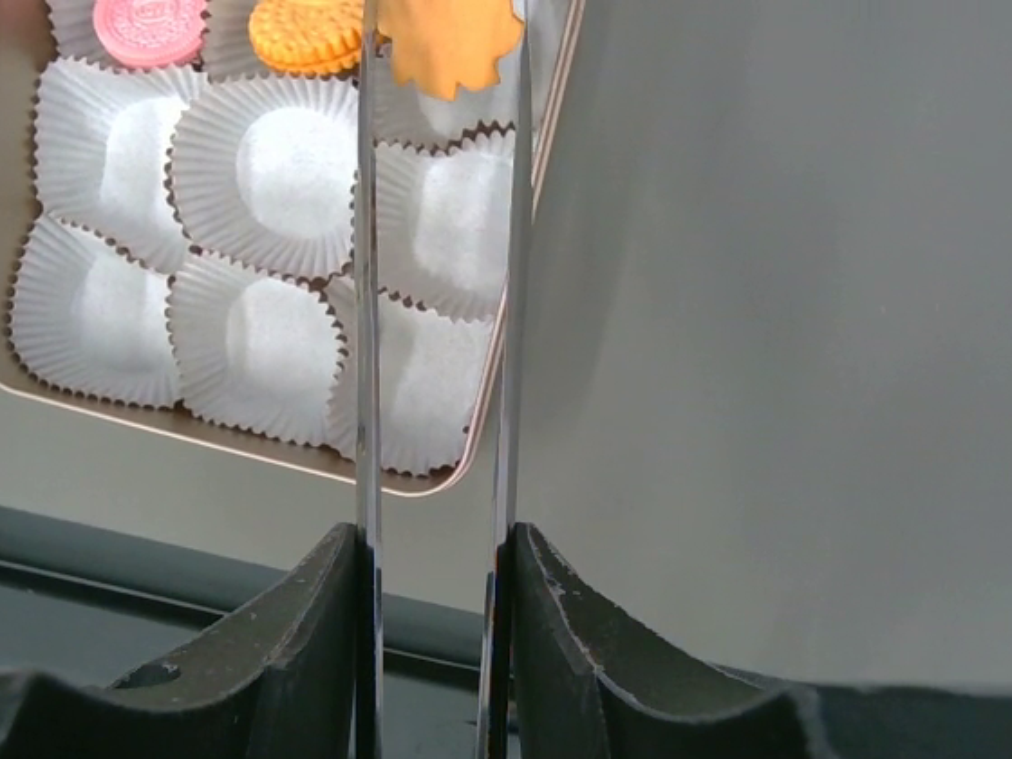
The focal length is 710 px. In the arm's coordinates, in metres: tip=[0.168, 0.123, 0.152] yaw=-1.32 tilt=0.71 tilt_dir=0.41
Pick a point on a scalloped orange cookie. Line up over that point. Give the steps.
Scalloped orange cookie: pixel (304, 37)
Spot straight below the gripper: (478, 450)
Error right in the image ≈ -0.062 m
Error up in the image ≈ 0.137 m
Image right, in the arm's axes = (cos(yaw), sin(yaw)) = (cos(-1.32), sin(-1.32)) = (0.248, -0.969)
Image up, in the arm's axes = (-sin(yaw), cos(yaw)) = (0.969, 0.248)
Move = error right × image right + error up × image up = -0.062 × (0.248, -0.969) + 0.137 × (0.969, 0.248) = (0.117, 0.094) m
New position = tip + move = (0.168, 0.123) + (0.117, 0.094) = (0.285, 0.217) m
Distance to move = √(0.117² + 0.094²) = 0.150 m
Lined up already (within 0.02 m)? 0.150 ≥ 0.02, so no
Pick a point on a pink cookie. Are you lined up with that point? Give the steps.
Pink cookie: pixel (143, 35)
Spot straight below the gripper: (478, 450)
Error right in the image ≈ -0.123 m
Error up in the image ≈ 0.142 m
Image right, in the arm's axes = (cos(yaw), sin(yaw)) = (cos(-1.32), sin(-1.32)) = (0.248, -0.969)
Image up, in the arm's axes = (-sin(yaw), cos(yaw)) = (0.969, 0.248)
Move = error right × image right + error up × image up = -0.123 × (0.248, -0.969) + 0.142 × (0.969, 0.248) = (0.107, 0.154) m
New position = tip + move = (0.168, 0.123) + (0.107, 0.154) = (0.275, 0.277) m
Distance to move = √(0.107² + 0.154²) = 0.188 m
Lined up (within 0.02 m)? 0.188 ≥ 0.02, so no
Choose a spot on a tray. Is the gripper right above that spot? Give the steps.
Tray: pixel (4, 154)
Spot straight below the gripper: (478, 450)
Error right in the image ≈ -0.167 m
Error up in the image ≈ 0.098 m
Image right, in the arm's axes = (cos(yaw), sin(yaw)) = (cos(-1.32), sin(-1.32)) = (0.248, -0.969)
Image up, in the arm's axes = (-sin(yaw), cos(yaw)) = (0.969, 0.248)
Move = error right × image right + error up × image up = -0.167 × (0.248, -0.969) + 0.098 × (0.969, 0.248) = (0.054, 0.186) m
New position = tip + move = (0.168, 0.123) + (0.054, 0.186) = (0.222, 0.309) m
Distance to move = √(0.054² + 0.186²) = 0.194 m
Lined up (within 0.02 m)? 0.194 ≥ 0.02, so no
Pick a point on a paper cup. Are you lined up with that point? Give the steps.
Paper cup: pixel (103, 127)
Spot straight below the gripper: (478, 450)
Error right in the image ≈ -0.150 m
Error up in the image ≈ 0.116 m
Image right, in the arm's axes = (cos(yaw), sin(yaw)) = (cos(-1.32), sin(-1.32)) = (0.248, -0.969)
Image up, in the arm's axes = (-sin(yaw), cos(yaw)) = (0.969, 0.248)
Move = error right × image right + error up × image up = -0.150 × (0.248, -0.969) + 0.116 × (0.969, 0.248) = (0.075, 0.174) m
New position = tip + move = (0.168, 0.123) + (0.075, 0.174) = (0.243, 0.297) m
Distance to move = √(0.075² + 0.174²) = 0.189 m
Lined up (within 0.02 m)? 0.189 ≥ 0.02, so no
